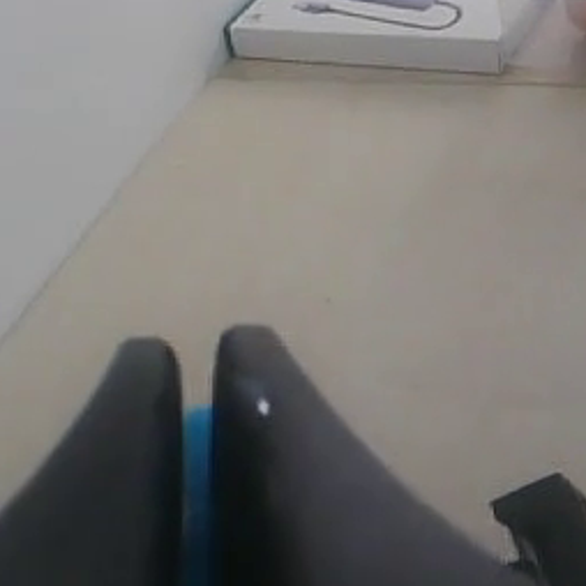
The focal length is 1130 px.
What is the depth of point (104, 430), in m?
0.106
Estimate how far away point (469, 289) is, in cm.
50.3
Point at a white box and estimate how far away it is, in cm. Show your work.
Location: (402, 12)
Endpoints: (238, 16), (499, 16)
Span in pixels = 499 - 238 = 261 px
Actual span ≈ 15.9 cm
Distance from the camera = focal length * actual span / span in pixels = 1130 * 15.9 / 261 = 68.8 cm
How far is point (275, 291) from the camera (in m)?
0.527
